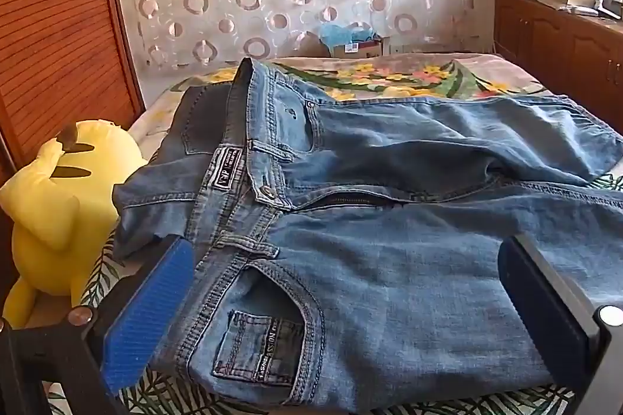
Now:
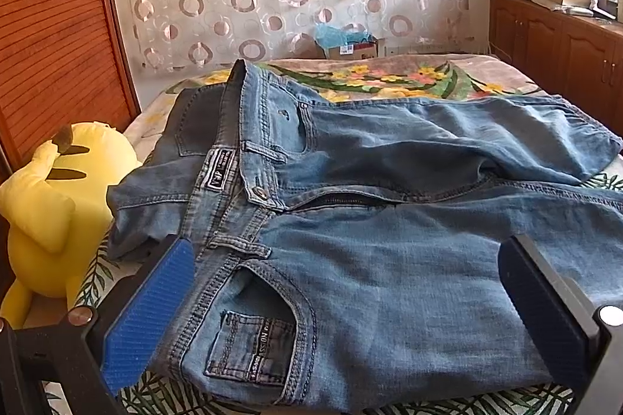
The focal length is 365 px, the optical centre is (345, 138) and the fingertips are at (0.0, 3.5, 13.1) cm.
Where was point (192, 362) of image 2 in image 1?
[199, 362]
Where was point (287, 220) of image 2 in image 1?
[295, 220]
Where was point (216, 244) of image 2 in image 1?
[223, 244]
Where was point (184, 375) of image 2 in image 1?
[191, 376]
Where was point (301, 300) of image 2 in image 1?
[309, 300]
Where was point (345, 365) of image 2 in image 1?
[353, 366]
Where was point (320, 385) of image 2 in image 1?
[328, 386]
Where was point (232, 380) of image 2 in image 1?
[240, 380]
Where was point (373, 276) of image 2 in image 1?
[381, 276]
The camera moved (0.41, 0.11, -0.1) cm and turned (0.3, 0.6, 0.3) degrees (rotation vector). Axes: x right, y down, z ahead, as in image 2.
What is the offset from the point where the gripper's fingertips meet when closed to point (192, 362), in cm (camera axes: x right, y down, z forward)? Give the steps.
In image 1: (199, 362)
Lens distortion: too large to triangulate
Estimated depth ≈ 19.4 cm
Right of the camera ≈ -10.3 cm
Down from the camera ≈ 15.0 cm
From the fingertips = (right, down, depth) - fingertips = (-10.3, 15.0, 19.4) - (0.0, 3.5, 13.1) = (-10.3, 11.5, 6.3) cm
Between the fingers? no
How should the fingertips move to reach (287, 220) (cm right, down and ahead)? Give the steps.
In image 1: (295, 220)
Lens distortion: small
With the camera's turn undone = (295, 220) rotated by (-0.3, -0.6, -0.3) degrees = (291, 222)
Shift in x = 291 - 287 = 4 px, too small to triangulate
Estimated depth ≈ 32.6 cm
Right of the camera ≈ -5.4 cm
Down from the camera ≈ 7.6 cm
From the fingertips = (right, down, depth) - fingertips = (-5.4, 7.6, 32.6) - (0.0, 3.5, 13.1) = (-5.4, 4.1, 19.5) cm
Between the fingers? no
